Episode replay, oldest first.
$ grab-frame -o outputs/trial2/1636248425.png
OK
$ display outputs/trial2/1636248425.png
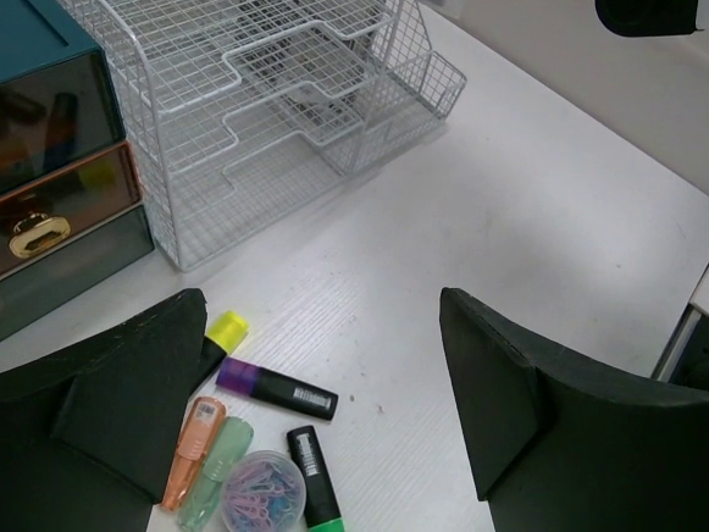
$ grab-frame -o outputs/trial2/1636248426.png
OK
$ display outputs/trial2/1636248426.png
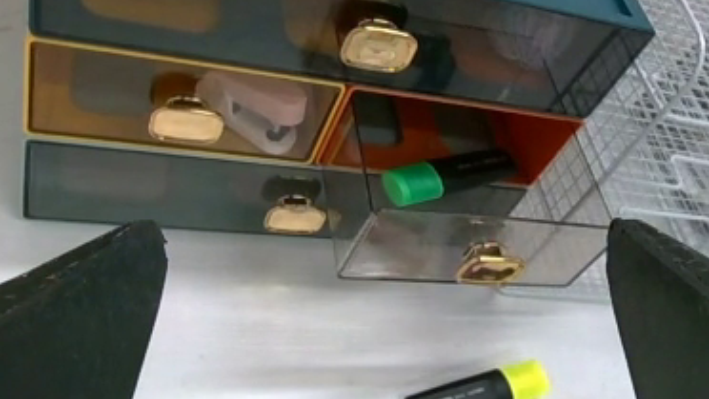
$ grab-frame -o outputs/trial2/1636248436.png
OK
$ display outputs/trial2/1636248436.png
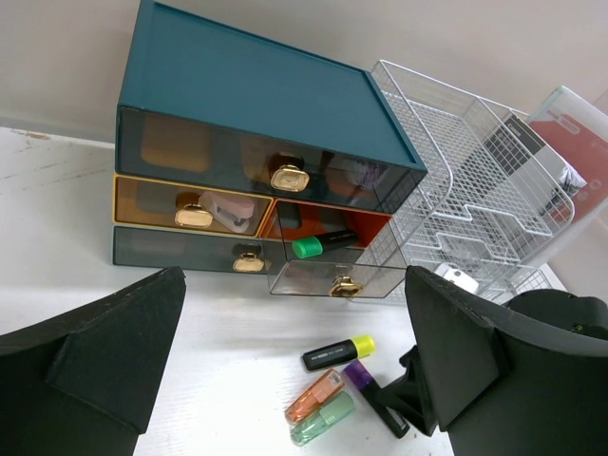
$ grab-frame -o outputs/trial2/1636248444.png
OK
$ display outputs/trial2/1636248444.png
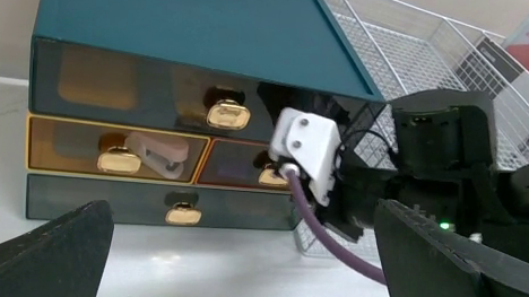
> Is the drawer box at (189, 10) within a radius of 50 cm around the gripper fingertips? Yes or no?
yes
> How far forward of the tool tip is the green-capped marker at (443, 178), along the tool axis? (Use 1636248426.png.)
21 cm
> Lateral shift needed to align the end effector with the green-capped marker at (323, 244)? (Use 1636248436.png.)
right by 3 cm
